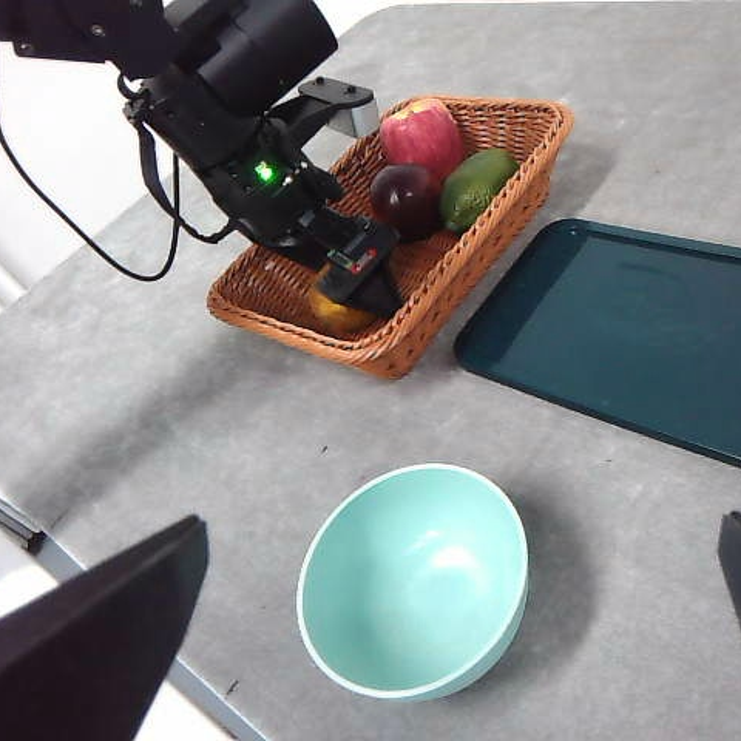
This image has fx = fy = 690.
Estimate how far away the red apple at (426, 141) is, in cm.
59.0
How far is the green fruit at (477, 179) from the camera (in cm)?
55.5
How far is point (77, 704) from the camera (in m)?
0.089
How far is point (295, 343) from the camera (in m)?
0.475
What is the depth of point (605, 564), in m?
0.374
